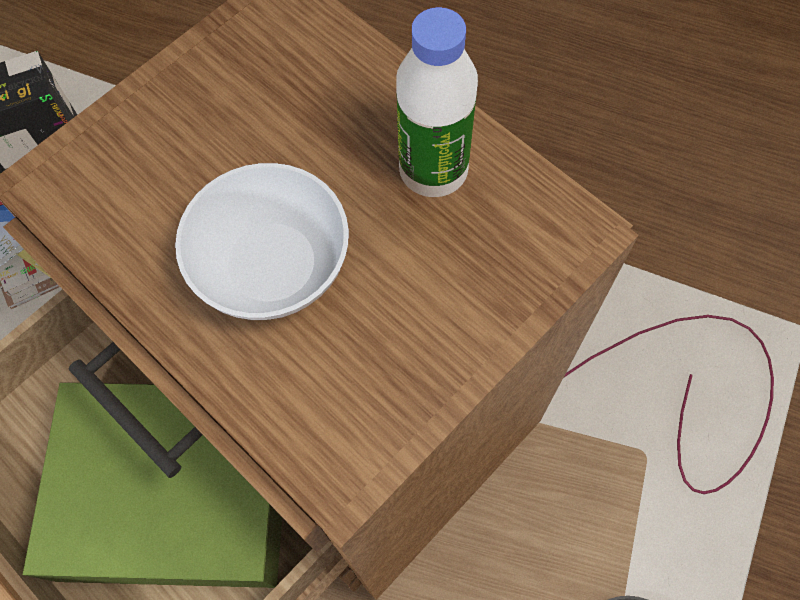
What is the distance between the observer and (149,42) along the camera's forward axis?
7.043 feet

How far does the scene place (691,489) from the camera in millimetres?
985

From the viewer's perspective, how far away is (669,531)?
97.0cm

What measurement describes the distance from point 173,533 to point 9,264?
62.0cm

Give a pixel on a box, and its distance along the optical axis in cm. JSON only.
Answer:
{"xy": [141, 509], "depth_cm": 62.8}

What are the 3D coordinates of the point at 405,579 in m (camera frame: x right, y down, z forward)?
(0.006, 0.316, 0.954)

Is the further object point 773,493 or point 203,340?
point 773,493

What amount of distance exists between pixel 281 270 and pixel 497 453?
39.8cm

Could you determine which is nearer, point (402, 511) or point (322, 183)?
point (322, 183)

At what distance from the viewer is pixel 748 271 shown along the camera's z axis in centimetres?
186.9

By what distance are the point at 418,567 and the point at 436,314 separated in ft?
1.645

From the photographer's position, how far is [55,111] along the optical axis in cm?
95.4

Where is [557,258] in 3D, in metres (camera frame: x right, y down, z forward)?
(0.106, -0.028, 0.567)

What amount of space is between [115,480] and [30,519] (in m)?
0.111

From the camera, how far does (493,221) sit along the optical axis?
57.9 cm

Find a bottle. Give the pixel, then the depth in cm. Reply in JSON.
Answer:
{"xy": [436, 105], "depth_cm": 49.3}

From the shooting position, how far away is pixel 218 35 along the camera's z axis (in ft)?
2.120

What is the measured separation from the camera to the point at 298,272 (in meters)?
0.562

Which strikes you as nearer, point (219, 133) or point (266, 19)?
point (219, 133)
